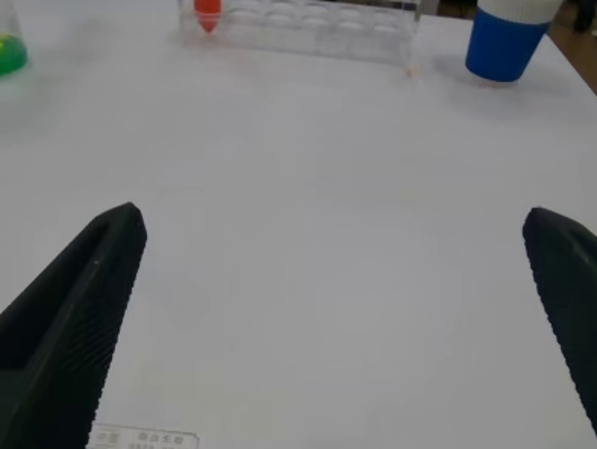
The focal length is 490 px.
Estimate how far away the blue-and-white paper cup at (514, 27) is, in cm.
44.9
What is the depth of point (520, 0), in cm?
43.1
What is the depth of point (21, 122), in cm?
38.3
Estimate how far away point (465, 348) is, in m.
0.265
